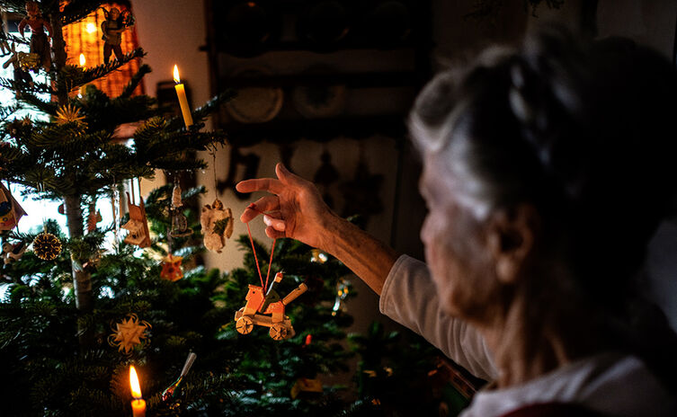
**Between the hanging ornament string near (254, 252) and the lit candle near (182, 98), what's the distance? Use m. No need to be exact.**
0.25 m

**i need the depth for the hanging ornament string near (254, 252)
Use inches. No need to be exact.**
45 in

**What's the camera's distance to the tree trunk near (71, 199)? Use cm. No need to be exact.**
112 cm

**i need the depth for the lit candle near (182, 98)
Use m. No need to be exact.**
1.04 m

